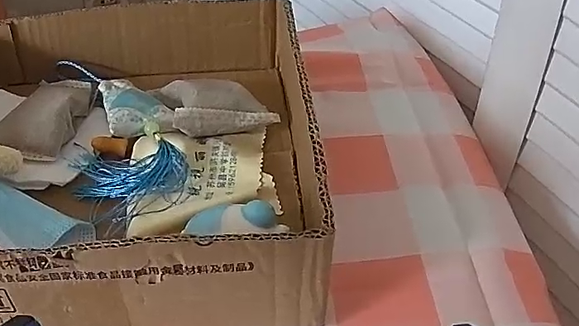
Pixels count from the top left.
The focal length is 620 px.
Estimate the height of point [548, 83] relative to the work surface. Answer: Its height is 0.058 m.
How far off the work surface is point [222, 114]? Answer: Its height is 0.041 m.
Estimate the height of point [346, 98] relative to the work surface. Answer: Its height is 0.000 m.
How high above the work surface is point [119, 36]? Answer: Its height is 0.045 m.
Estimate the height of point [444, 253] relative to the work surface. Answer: It's 0.000 m up.
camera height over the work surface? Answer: The camera is at 0.275 m.
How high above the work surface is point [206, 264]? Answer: It's 0.065 m up.
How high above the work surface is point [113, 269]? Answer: Its height is 0.065 m.
